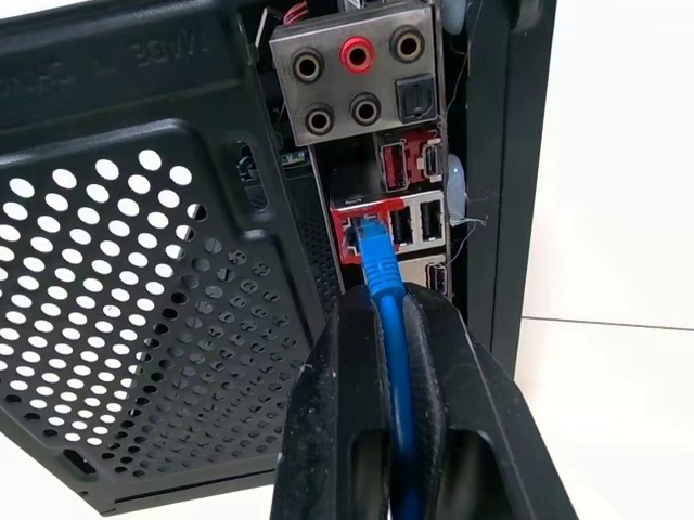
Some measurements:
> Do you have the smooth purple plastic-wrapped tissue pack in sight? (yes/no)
No.
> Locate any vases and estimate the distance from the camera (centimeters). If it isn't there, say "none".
none
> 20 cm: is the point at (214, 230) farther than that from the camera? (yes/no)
No.
